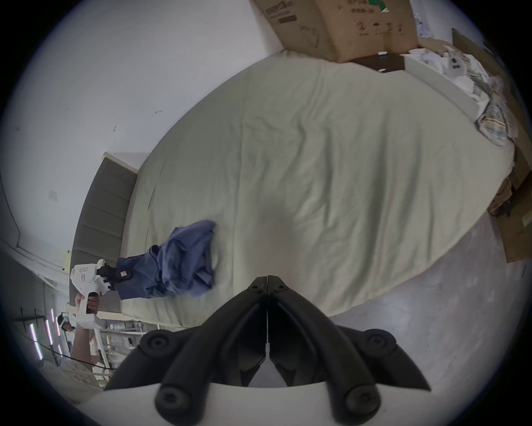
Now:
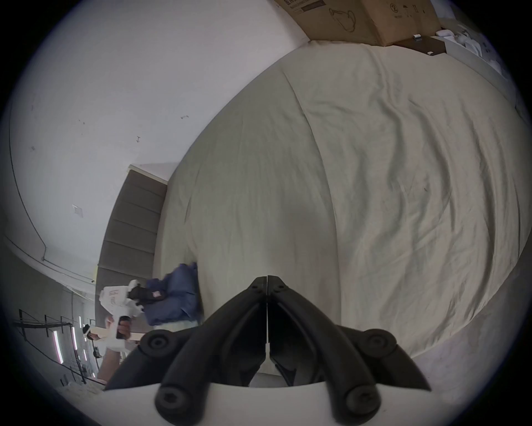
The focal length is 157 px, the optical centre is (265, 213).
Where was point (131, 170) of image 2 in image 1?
[106, 157]
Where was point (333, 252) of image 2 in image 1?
[233, 233]
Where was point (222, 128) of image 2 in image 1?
[187, 128]
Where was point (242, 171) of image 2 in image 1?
[192, 170]
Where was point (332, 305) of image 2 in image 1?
[229, 269]
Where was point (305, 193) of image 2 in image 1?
[225, 191]
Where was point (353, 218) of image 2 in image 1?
[248, 210]
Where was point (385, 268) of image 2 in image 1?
[262, 246]
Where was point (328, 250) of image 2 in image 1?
[230, 231]
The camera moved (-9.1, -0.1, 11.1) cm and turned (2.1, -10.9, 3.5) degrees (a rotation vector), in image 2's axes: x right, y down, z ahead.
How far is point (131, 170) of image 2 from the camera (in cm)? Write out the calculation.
In image 1: (106, 157)
Lens distortion: too large to triangulate
Estimated depth ≈ 93.4 cm
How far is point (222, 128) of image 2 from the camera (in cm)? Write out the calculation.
In image 1: (187, 128)
Lens distortion: too large to triangulate
Estimated depth ≈ 65.0 cm
